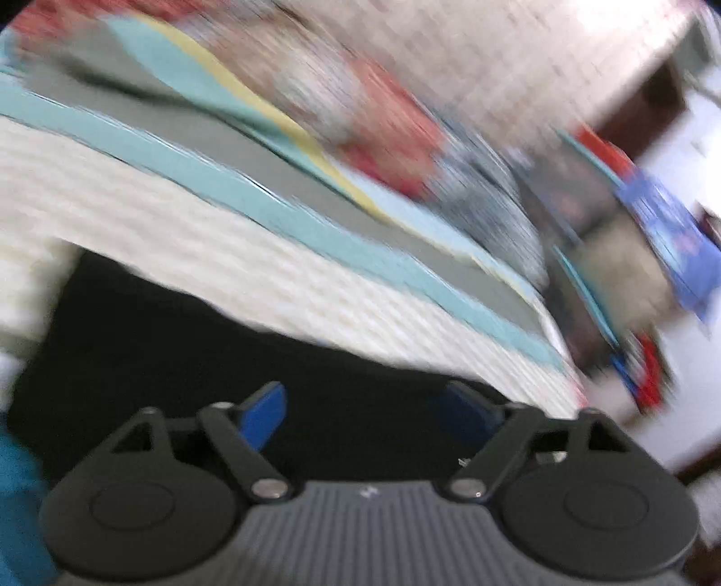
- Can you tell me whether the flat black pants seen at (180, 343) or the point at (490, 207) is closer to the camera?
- The flat black pants seen at (180, 343)
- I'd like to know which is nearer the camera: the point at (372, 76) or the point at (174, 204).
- The point at (174, 204)
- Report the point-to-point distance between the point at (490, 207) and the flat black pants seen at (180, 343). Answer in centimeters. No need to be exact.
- Approximately 83 centimetres
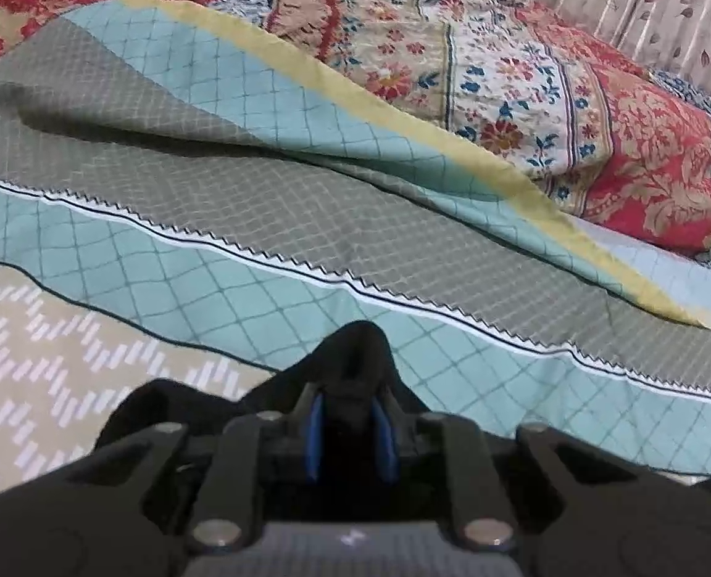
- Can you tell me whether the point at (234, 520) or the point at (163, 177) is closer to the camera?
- The point at (234, 520)
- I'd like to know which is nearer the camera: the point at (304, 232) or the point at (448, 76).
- The point at (304, 232)
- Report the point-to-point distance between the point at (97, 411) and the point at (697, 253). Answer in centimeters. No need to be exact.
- Approximately 61 centimetres
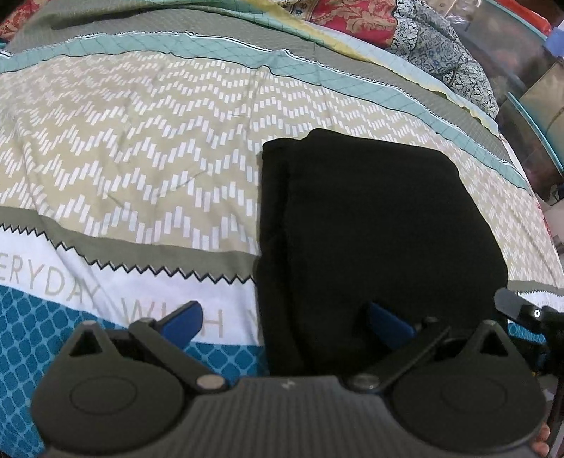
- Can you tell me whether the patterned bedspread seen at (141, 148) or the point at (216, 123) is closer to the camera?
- The patterned bedspread seen at (141, 148)
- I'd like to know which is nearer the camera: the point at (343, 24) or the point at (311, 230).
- The point at (311, 230)
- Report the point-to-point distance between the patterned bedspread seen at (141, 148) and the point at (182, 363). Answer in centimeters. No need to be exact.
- Approximately 18 centimetres
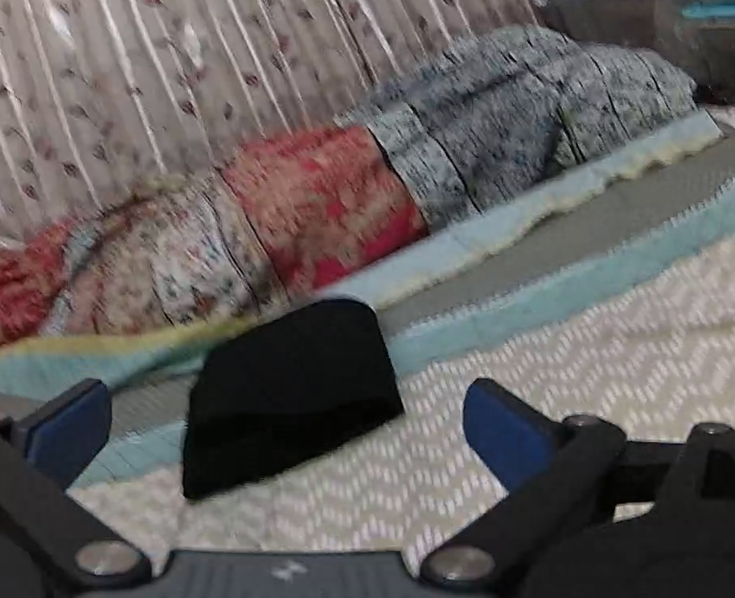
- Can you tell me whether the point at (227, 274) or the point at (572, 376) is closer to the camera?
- The point at (572, 376)
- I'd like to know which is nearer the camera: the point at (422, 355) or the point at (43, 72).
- The point at (422, 355)
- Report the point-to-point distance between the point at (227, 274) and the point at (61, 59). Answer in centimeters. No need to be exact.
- Approximately 91 centimetres
